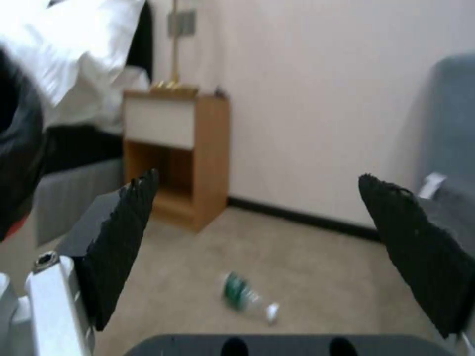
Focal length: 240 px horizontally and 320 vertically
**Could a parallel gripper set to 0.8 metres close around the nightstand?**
Yes

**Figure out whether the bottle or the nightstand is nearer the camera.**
The bottle is nearer.

